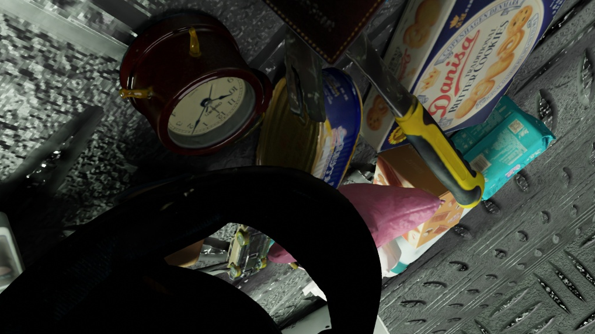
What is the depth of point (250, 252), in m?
0.58
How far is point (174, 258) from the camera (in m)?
0.47
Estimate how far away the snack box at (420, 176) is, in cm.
66.3
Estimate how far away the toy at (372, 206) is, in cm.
55.2
